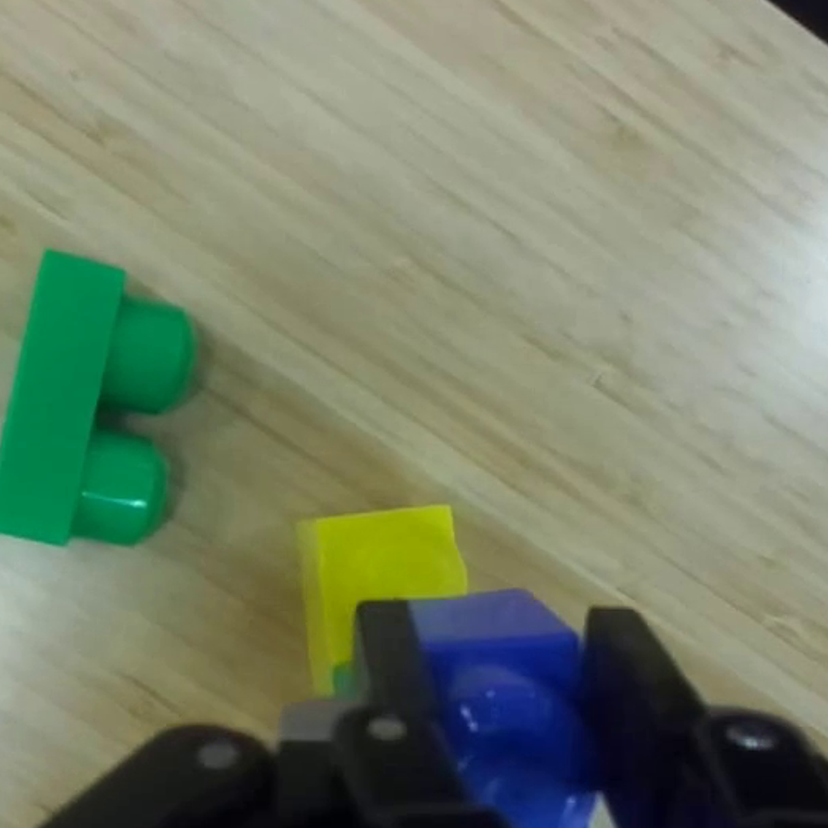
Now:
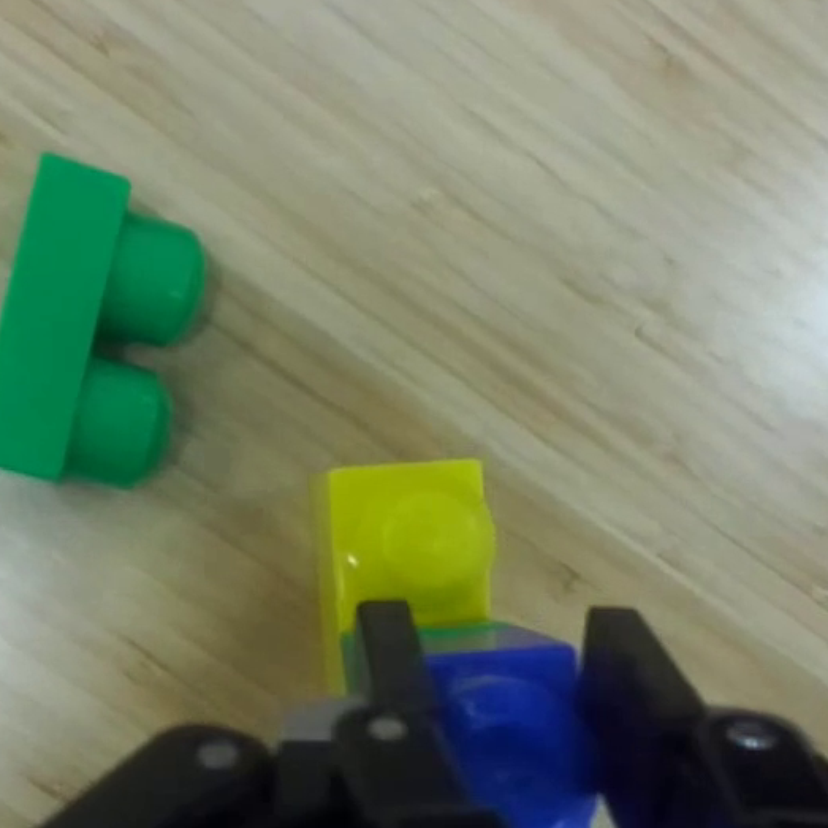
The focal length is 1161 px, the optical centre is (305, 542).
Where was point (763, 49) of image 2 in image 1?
[708, 118]
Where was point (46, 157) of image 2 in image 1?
[50, 252]
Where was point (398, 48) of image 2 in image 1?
[368, 129]
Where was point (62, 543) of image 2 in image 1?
[71, 593]
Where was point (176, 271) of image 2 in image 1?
[169, 347]
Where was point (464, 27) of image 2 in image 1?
[429, 107]
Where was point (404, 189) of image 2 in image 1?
[377, 258]
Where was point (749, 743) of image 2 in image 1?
on the gripper
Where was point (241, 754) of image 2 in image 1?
on the gripper
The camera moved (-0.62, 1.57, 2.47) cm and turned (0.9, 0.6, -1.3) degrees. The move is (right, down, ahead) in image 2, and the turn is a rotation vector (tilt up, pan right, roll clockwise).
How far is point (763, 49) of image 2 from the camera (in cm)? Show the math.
In image 1: (708, 118)
Lens distortion: small
Without the rotation = (708, 118) rotated by (-0.9, -0.6, 1.3) degrees = (701, 149)
Shift in y = 149 - 49 = 100 px
Pixels from centre = 149 - 542 = -393 px
Depth = (focal length · move down - pixels from centre · move ahead) / shift = (1161 · 1.57 - (-393) · 2.47) / 100 = (1822.77 - (-970.71)) / 100 = 2793.48 / 100 = 27.9 cm
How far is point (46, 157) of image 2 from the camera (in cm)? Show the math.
In image 1: (50, 252)
Lens distortion: small
Without the rotation = (50, 252) rotated by (-0.9, -0.6, 1.3) degrees = (45, 265)
Shift in y = 265 - 157 = 108 px
Pixels from centre = 265 - 542 = -277 px
Depth = (focal length · move down - pixels from centre · move ahead) / shift = (1161 · 1.57 - (-277) · 2.47) / 108 = (1822.77 - (-684.19)) / 108 = 2506.96 / 108 = 23.2 cm
